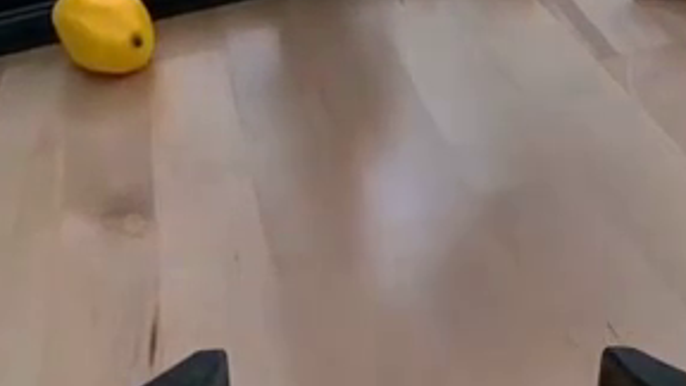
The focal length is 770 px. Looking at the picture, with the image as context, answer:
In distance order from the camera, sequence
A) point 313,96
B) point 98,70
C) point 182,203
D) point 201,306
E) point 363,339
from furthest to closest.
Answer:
1. point 98,70
2. point 313,96
3. point 182,203
4. point 201,306
5. point 363,339

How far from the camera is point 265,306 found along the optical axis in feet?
0.988

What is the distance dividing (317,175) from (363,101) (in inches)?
2.52

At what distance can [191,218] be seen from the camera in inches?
13.84

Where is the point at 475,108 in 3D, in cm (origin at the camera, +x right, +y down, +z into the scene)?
(6.5, -4.1, 39.0)

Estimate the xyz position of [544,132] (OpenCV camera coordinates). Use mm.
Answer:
(94, -28, 366)

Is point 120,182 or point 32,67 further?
point 32,67

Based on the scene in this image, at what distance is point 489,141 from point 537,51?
0.282ft

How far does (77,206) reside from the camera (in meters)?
0.372

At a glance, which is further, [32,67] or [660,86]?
[32,67]

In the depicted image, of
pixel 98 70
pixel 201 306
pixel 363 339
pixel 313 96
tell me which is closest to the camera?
pixel 363 339

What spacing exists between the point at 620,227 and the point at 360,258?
0.104m

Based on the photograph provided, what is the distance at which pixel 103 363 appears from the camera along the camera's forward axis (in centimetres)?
28.9

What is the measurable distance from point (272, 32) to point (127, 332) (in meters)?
0.244

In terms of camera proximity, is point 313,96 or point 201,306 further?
point 313,96

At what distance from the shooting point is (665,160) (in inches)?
13.31

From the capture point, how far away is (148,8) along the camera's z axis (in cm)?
51.7

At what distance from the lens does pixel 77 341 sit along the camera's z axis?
29.9 centimetres

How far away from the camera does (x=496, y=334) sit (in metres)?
0.275

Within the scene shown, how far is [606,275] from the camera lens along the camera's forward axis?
29.1 cm

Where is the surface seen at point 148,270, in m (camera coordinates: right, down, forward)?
(-0.083, 0.033, 0.327)

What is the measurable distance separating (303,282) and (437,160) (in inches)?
3.67

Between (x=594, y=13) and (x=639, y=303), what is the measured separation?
225mm
